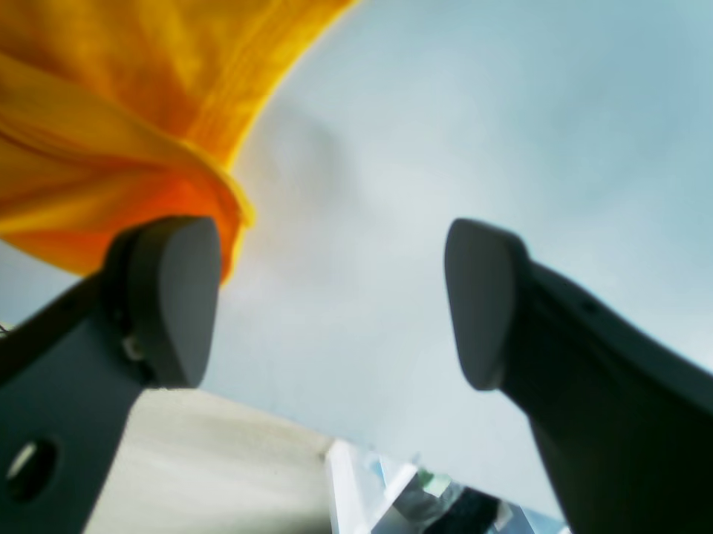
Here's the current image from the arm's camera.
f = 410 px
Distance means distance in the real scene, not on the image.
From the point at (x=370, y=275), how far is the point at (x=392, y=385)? My estimate is 2.7 inches.
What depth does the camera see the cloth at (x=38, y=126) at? Approximately 5.9 inches.
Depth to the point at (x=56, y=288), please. The camera is 7.3 inches from the point at (x=56, y=288).
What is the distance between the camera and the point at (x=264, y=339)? Roughly 8.4 inches.
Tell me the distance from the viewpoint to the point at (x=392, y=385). Around 9.2 inches.
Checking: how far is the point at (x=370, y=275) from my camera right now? It's roughly 8.4 inches from the lens.
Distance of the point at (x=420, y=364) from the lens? 9.2 inches, roughly.
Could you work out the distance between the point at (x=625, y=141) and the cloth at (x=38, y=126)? Close to 10.8 inches.
